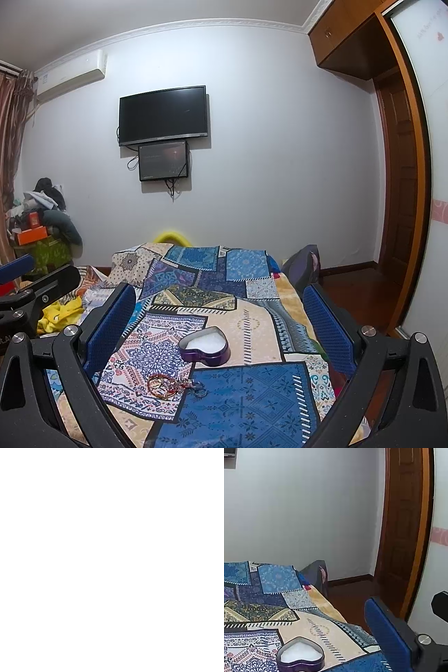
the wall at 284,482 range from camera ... 5 ft
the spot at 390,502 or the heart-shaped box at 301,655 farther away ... the spot at 390,502
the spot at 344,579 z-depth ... 8 ft
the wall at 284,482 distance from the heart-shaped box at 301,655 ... 5 ft
